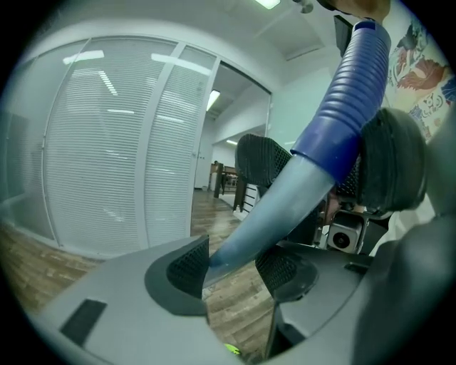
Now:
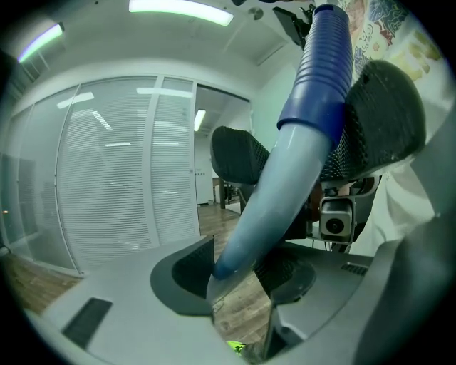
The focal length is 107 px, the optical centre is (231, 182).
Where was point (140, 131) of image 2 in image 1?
[145, 101]
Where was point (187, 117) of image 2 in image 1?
[200, 96]
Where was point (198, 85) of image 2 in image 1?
[221, 62]
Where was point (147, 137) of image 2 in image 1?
[151, 109]
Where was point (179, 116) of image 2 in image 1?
[192, 93]
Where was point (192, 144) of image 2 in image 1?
[200, 126]
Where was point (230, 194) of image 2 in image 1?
[225, 183]
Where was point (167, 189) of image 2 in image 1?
[163, 169]
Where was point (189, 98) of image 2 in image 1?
[206, 75]
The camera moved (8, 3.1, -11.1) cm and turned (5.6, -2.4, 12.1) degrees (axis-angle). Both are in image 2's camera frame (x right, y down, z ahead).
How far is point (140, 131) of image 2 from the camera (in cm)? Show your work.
Match in image 1: (145, 101)
Lens distortion: too large to triangulate
Depth by eye ~ 85.2 cm
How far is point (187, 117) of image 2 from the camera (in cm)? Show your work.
Match in image 1: (200, 96)
Lens distortion: too large to triangulate
Depth by eye ~ 109.4 cm
